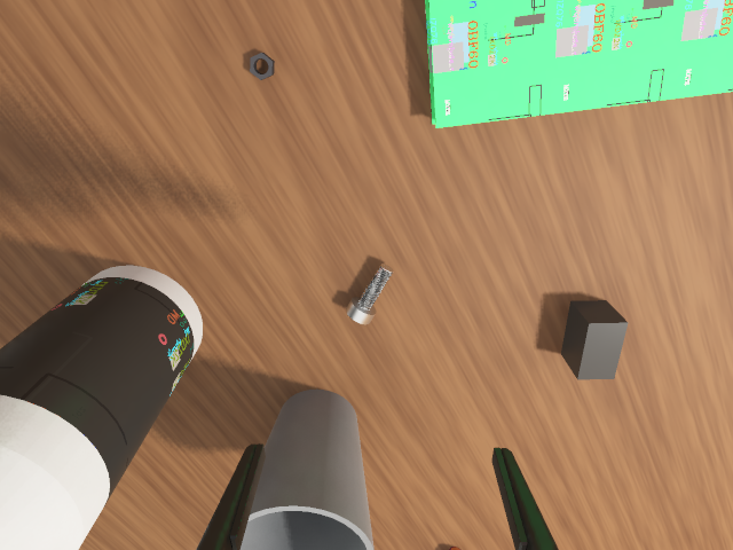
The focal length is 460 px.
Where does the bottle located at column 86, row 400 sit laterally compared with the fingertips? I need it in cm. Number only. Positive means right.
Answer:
-10.6
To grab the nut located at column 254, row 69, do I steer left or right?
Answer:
left
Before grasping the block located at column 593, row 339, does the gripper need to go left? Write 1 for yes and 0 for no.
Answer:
0
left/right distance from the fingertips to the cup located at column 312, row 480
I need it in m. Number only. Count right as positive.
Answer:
-0.029
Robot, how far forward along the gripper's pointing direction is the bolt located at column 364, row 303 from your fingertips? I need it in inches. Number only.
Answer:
4.6
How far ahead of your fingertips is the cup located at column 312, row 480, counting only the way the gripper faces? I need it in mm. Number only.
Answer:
51
